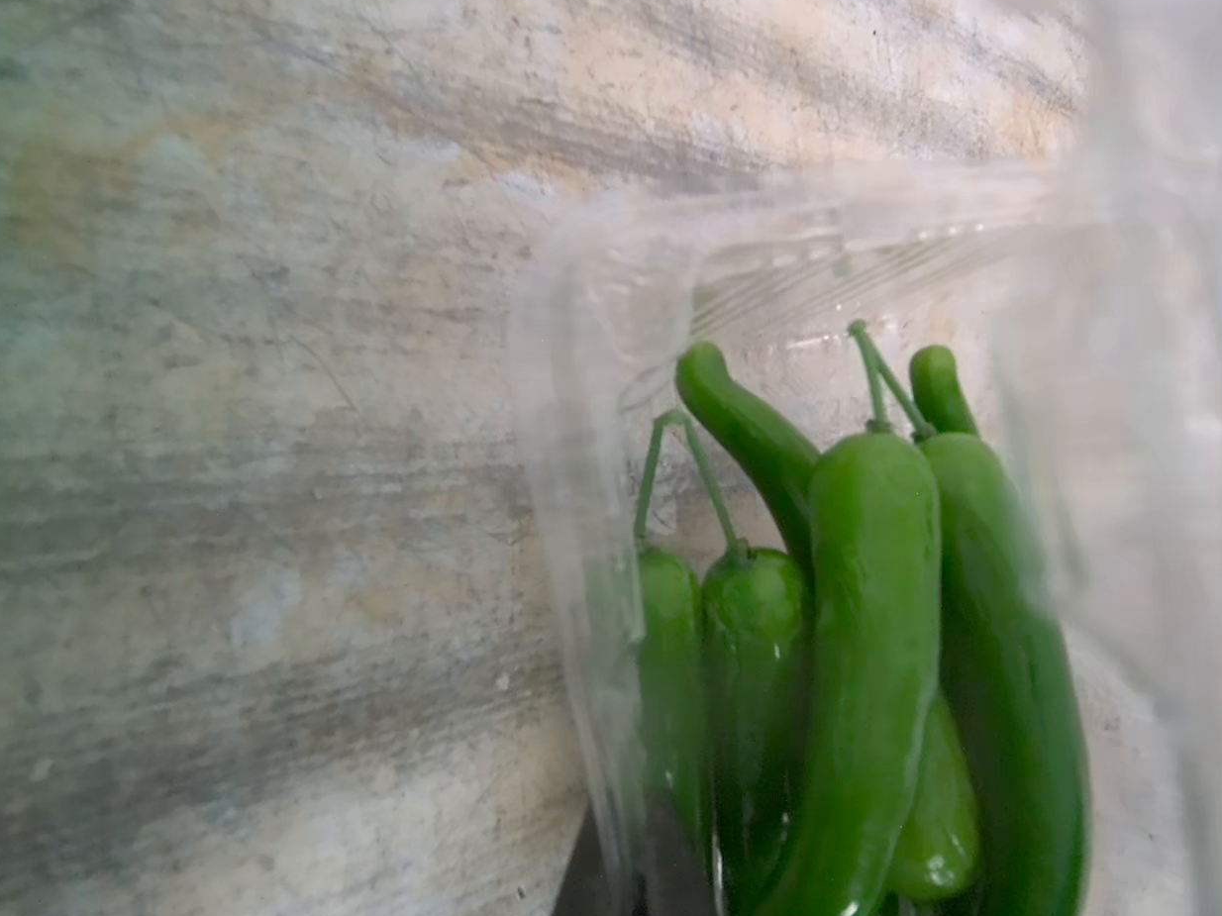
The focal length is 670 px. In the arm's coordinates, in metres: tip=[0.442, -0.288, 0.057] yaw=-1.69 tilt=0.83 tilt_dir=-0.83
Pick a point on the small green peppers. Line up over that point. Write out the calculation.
Small green peppers: pixel (865, 698)
Spot straight below the gripper: (506, 752)
Error right in the picture ≈ 0.017 m
Error up in the picture ≈ 0.019 m
Picture right, in the arm's axes = (cos(yaw), sin(yaw)) = (cos(-1.69), sin(-1.69)) = (-0.119, -0.993)
Picture up, in the arm's axes = (-sin(yaw), cos(yaw)) = (0.993, -0.119)
Move = error right × picture right + error up × picture up = 0.017 × (-0.119, -0.993) + 0.019 × (0.993, -0.119) = (0.017, -0.019) m
Target = tip + move = (0.442, -0.288) + (0.017, -0.019) = (0.459, -0.307) m
Distance to move = √(0.017² + (-0.019)²) = 0.025 m
Lined up already (within 0.02 m)? 0.025 ≥ 0.02, so no
